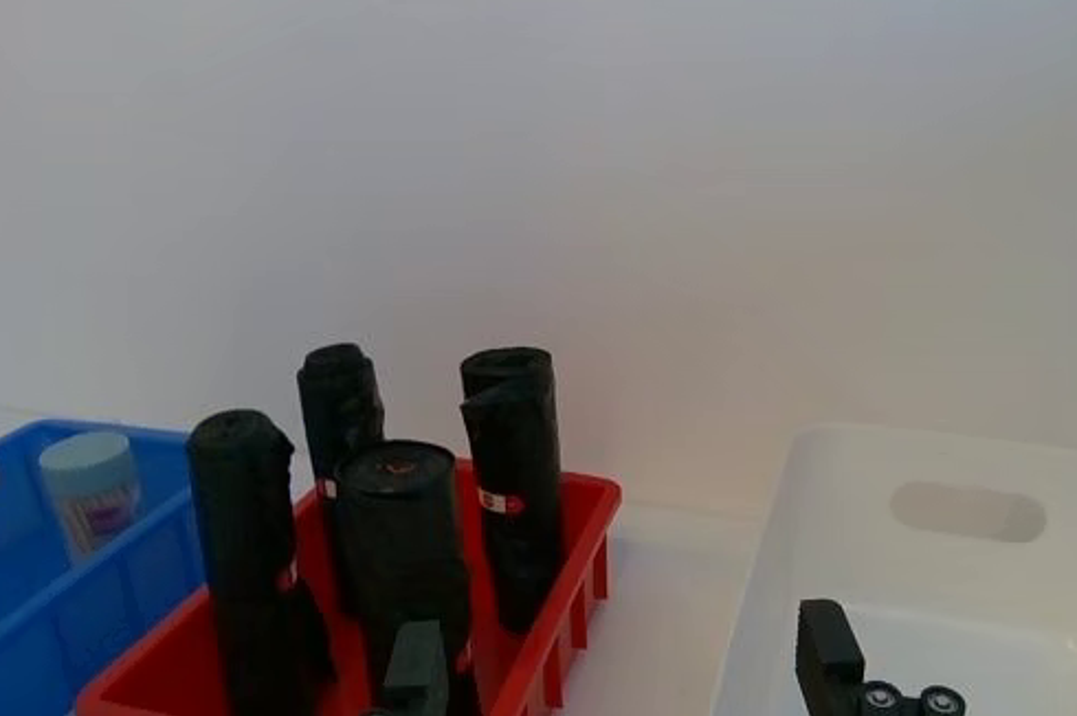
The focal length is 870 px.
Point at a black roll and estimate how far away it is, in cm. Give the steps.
Location: (508, 383)
Endpoints: (480, 492), (558, 486)
Span in the image = √((558 - 480)² + (492 - 486)²) = 78 px
Physical span ≈ 4.2 cm
Distance = focal length × physical span / span in the image = 870 × 4.2 / 78 = 46.8 cm
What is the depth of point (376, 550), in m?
0.330
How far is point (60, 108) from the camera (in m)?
0.642
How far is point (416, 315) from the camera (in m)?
0.623
